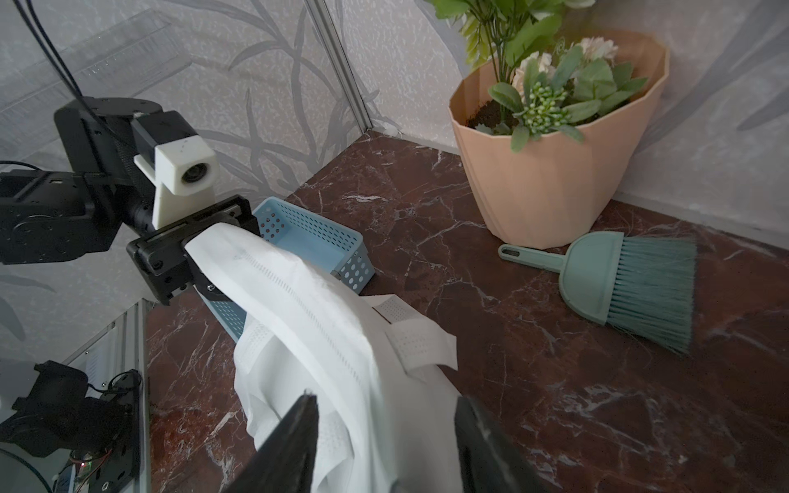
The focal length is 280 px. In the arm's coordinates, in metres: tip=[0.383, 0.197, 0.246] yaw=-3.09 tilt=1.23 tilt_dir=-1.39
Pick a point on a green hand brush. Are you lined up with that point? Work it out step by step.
Green hand brush: pixel (626, 279)
Spot straight below the gripper: (478, 480)
Error right in the image: about 0.200 m
Error up in the image: about 0.161 m
Image right, in the arm's axes = (cos(yaw), sin(yaw)) = (cos(-3.09), sin(-3.09)) = (-0.999, -0.052)
Image up, in the arm's axes = (-sin(yaw), cos(yaw)) = (0.052, -0.999)
Move = error right * image right + error up * image up = 0.200 * (-0.999, -0.052) + 0.161 * (0.052, -0.999) = (-0.191, -0.171) m
Target = tip + move = (0.383, 0.197) + (-0.191, -0.171) = (0.192, 0.026) m
Length of the move = sqrt((-0.191)^2 + (-0.171)^2) = 0.256 m
Lined up (within 0.02 m)? 0.256 >= 0.02, so no
